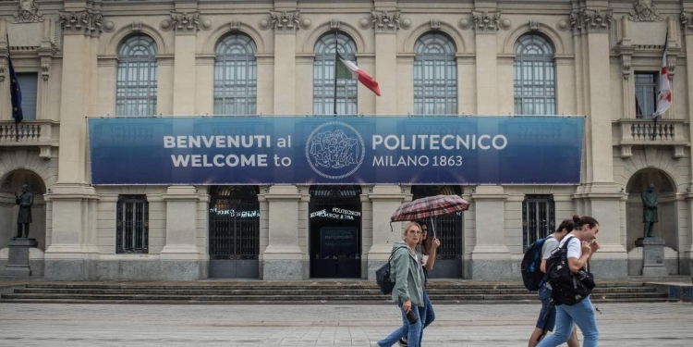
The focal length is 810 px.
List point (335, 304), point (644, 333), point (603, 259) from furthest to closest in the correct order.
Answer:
point (603, 259), point (335, 304), point (644, 333)

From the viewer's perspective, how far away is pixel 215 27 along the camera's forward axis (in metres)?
35.0

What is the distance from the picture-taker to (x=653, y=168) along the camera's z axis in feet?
114

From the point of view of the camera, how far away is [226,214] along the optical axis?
115ft

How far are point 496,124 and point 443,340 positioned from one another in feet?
64.1

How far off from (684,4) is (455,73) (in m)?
10.3

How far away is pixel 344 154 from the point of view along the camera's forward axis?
33750 mm

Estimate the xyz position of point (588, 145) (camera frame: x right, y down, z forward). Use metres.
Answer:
(10.31, -1.18, 34.41)

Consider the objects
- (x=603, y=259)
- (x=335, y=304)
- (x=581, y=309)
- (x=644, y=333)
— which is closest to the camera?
(x=581, y=309)

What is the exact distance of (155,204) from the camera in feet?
113

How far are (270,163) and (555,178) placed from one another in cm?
1212

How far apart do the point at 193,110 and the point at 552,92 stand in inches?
614

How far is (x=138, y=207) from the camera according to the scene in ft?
115

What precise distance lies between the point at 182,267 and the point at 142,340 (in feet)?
58.0

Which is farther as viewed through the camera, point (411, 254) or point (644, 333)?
point (644, 333)

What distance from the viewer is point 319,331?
707 inches

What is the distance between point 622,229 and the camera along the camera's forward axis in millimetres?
34188

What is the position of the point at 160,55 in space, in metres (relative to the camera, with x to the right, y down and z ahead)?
(-8.06, -5.12, 34.91)

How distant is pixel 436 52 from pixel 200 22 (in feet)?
34.0

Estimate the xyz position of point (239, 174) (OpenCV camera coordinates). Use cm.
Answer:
(-452, 4, 3412)

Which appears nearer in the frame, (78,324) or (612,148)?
(78,324)

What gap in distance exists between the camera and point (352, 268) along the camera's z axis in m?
35.2

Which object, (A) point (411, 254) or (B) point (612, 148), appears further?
(B) point (612, 148)
